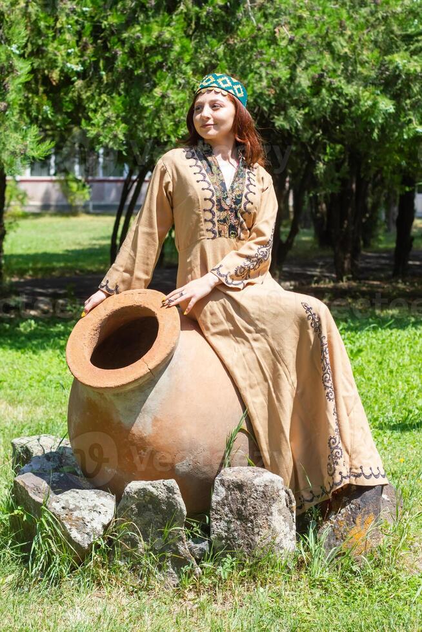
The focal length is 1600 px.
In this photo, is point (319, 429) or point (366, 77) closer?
point (319, 429)

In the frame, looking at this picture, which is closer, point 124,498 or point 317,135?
point 124,498

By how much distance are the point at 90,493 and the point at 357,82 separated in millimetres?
11186

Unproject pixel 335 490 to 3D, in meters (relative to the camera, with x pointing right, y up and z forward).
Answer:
(0.52, -0.74, 6.76)

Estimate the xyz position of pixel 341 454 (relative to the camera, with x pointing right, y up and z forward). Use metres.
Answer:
(0.55, -0.58, 6.70)

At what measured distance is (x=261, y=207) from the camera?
23.7 ft

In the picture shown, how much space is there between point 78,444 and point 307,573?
1.11 meters

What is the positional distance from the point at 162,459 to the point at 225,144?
1.64 m

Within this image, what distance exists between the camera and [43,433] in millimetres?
10123

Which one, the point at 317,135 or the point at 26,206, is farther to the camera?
the point at 26,206

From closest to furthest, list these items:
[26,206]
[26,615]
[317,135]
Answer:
[26,615], [317,135], [26,206]

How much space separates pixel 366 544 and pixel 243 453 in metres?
0.65

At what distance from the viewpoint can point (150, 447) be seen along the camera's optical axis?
21.0ft

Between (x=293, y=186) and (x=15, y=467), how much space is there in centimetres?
2153

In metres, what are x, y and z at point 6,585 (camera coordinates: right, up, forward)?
(-0.82, -1.08, 6.41)

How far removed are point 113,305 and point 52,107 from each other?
31.5 ft

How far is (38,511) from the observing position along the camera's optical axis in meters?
6.53

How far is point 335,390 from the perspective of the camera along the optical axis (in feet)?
22.3

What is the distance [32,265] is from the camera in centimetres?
3203

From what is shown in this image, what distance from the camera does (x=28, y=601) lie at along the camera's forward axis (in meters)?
6.17

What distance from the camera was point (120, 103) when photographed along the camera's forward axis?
14.7 metres

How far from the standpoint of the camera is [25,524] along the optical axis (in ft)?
22.1

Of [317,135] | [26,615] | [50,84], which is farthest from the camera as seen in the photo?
[317,135]
